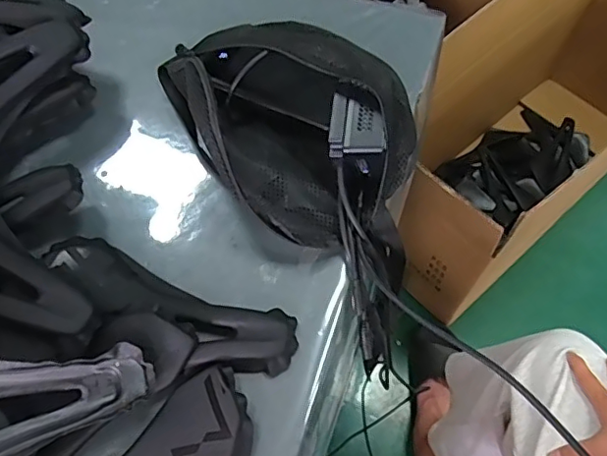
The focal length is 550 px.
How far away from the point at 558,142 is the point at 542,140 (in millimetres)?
46

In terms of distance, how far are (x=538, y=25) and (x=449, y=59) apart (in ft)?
0.937

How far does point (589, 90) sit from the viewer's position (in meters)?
1.847

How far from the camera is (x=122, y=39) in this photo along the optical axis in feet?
2.128

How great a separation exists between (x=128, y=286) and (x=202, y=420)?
0.140 m

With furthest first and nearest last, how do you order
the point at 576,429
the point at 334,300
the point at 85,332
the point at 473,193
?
1. the point at 473,193
2. the point at 576,429
3. the point at 334,300
4. the point at 85,332

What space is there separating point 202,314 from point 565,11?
1.680 meters

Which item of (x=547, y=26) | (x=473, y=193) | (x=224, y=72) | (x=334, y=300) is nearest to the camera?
(x=334, y=300)

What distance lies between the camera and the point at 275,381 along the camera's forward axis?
0.458m

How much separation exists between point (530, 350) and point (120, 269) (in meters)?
0.567

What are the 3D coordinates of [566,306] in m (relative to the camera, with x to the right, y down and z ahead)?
(0.699, 0.208, 1.469)

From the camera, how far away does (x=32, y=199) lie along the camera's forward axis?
0.498 metres

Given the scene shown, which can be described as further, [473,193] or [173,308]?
[473,193]

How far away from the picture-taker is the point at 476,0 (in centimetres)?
147.4

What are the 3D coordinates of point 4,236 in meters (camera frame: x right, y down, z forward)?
(-0.255, 0.007, 0.470)

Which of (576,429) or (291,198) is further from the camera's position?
(576,429)

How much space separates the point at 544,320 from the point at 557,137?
1.960ft

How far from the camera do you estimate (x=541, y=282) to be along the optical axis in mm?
1478

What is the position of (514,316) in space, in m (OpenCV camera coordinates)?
(0.564, 0.238, 1.478)

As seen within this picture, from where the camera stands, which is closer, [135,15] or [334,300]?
[334,300]

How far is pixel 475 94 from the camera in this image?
5.801 ft

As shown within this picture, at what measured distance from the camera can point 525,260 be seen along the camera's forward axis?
147.7 cm

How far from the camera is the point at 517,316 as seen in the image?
1.477m
